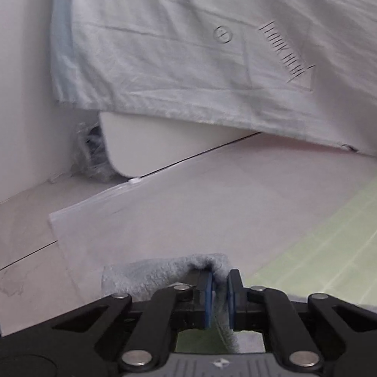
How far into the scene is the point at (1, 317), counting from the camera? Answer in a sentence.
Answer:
The camera is separated from the point at (1, 317) by 23.8 centimeters.
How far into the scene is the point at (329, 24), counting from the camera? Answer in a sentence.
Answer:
The camera is separated from the point at (329, 24) by 38.1 centimeters.
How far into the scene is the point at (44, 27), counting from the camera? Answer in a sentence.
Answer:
The camera is separated from the point at (44, 27) by 32.6 centimeters.
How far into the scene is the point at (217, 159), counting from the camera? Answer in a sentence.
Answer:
The camera is separated from the point at (217, 159) by 46.5 centimeters.
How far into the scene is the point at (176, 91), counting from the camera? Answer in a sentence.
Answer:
The camera is separated from the point at (176, 91) by 40.6 centimeters.
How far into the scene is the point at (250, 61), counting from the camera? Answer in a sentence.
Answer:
The camera is separated from the point at (250, 61) by 42.7 centimeters.
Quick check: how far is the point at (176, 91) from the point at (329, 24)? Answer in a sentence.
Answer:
The distance separating the point at (176, 91) and the point at (329, 24) is roughly 28.9 centimeters.
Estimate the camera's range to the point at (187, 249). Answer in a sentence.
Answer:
From the lens, the point at (187, 249) is about 31.1 centimeters away.
